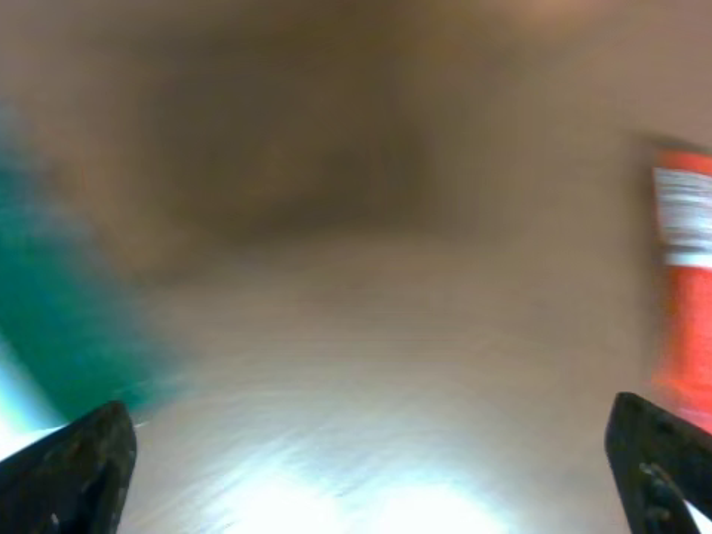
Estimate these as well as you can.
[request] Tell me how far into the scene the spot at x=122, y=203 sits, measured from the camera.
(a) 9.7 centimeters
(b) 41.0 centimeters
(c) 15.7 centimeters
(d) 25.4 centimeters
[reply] c
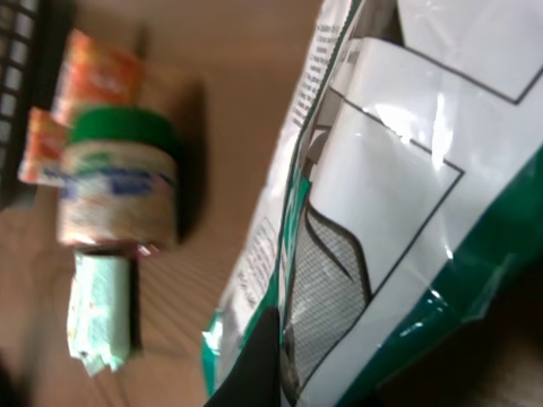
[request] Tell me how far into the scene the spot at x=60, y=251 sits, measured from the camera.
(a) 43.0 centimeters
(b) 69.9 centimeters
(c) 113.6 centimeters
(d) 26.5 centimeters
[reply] a
